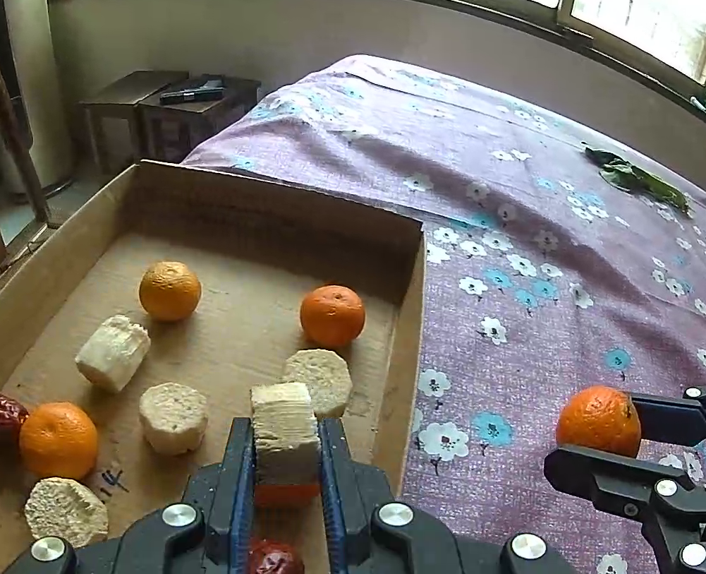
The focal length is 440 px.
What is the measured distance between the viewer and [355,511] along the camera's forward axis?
0.079 meters

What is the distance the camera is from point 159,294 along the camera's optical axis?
0.202m

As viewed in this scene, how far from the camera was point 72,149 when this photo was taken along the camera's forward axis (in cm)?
159.3

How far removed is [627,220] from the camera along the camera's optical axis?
1.438 ft

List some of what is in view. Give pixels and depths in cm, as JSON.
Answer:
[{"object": "pale cut chunk", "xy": [284, 431], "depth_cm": 10.5}, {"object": "cardboard box", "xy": [412, 335], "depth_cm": 21.3}]

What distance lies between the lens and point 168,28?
1294 millimetres

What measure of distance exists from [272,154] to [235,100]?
107.9 centimetres

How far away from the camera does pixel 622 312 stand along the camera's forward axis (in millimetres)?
307

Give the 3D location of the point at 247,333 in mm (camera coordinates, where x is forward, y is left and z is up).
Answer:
(225, 56, -25)

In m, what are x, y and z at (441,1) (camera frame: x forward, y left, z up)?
(1.078, -0.297, 0.852)

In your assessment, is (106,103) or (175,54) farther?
(175,54)

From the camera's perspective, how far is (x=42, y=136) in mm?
1381

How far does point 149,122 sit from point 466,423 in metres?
1.379

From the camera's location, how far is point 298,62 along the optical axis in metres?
1.317

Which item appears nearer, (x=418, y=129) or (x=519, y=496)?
(x=519, y=496)

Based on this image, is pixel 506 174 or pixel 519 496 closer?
pixel 519 496

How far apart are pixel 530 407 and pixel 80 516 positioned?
0.764 feet

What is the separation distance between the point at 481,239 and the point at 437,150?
15.6cm
